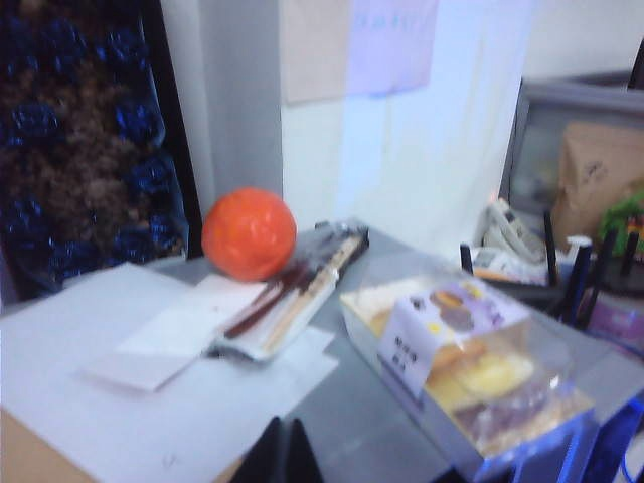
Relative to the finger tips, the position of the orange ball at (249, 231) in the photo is higher.
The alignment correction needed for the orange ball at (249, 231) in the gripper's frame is 56 mm to the left and 83 mm down.
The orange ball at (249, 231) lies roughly 265 mm from the fingertips.
